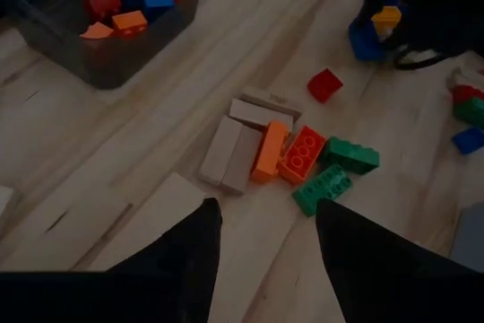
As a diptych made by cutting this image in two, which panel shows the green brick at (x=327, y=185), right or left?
right

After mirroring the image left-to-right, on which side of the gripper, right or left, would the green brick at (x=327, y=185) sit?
left

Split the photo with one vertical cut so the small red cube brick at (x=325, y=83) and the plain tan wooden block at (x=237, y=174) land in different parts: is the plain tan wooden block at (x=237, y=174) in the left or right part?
left

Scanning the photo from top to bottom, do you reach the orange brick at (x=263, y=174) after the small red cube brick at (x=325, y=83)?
yes

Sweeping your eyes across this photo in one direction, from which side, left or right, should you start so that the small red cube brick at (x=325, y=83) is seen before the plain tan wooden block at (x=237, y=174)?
right

